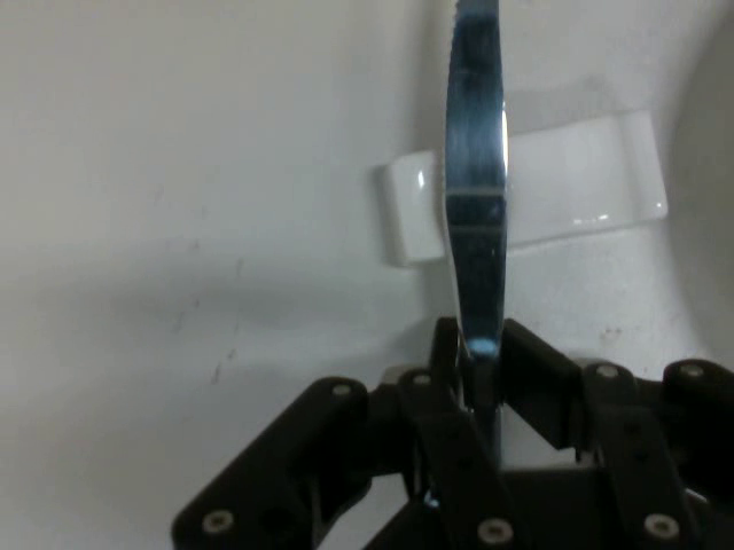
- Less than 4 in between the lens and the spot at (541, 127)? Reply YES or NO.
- NO
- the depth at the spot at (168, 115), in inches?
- approximately 8.0 in
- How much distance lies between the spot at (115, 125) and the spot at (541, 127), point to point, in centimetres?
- approximately 12.3 cm
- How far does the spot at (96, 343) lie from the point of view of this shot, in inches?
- approximately 8.0 in
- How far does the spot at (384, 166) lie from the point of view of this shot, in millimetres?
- approximately 200 mm
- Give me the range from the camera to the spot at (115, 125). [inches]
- approximately 8.0 in
